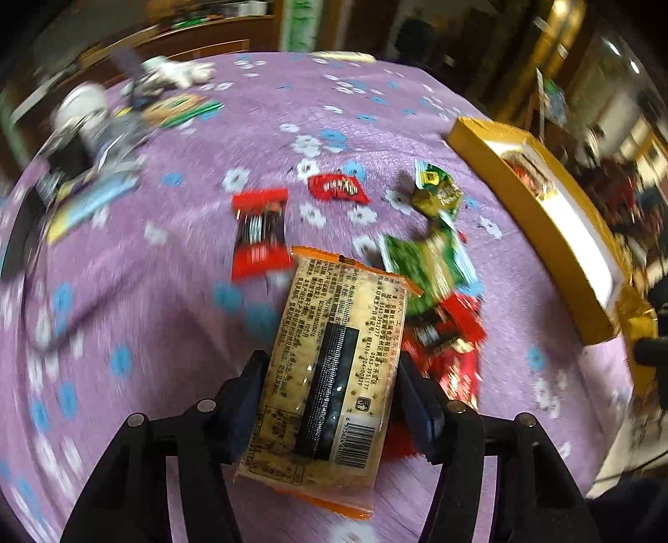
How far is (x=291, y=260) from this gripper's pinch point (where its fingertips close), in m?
0.057

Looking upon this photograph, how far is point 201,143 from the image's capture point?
0.637 ft

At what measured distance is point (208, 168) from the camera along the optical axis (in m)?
0.179

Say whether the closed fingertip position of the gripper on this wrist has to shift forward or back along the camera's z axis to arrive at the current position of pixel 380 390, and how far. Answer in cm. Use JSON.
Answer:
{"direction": "back", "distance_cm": 3.4}

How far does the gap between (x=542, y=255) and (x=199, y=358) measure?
313 mm

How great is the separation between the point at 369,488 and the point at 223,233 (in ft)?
0.527

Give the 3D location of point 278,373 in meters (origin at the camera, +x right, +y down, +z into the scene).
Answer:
(-0.021, 0.035, 0.100)

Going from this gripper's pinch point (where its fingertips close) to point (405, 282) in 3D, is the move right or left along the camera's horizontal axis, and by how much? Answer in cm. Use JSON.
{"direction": "right", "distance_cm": 3.7}

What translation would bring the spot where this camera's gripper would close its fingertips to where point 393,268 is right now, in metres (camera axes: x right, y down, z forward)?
(0.035, -0.046, 0.009)

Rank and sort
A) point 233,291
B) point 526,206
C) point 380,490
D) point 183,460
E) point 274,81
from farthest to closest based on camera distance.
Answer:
point 274,81
point 526,206
point 233,291
point 380,490
point 183,460

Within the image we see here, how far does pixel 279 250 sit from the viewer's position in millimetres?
145

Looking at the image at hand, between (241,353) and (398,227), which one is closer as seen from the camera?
(241,353)

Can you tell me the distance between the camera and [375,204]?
0.187 m

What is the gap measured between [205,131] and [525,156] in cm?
44.3

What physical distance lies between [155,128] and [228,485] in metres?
0.321

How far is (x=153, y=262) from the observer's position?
134mm

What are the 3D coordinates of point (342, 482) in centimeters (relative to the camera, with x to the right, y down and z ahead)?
(0.5, 7.4, 7.8)

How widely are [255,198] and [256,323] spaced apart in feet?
0.269

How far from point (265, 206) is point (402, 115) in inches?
10.64

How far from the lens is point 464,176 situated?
0.762 ft

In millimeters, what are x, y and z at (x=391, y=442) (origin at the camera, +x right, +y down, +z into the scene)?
(29, 74, 104)

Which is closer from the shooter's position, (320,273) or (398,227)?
(320,273)

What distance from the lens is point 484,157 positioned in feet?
0.751

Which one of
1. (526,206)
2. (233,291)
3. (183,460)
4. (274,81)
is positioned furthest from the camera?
(274,81)

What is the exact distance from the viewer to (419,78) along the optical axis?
42.0cm

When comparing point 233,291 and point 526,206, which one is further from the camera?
point 526,206

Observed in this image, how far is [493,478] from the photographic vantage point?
0.103m
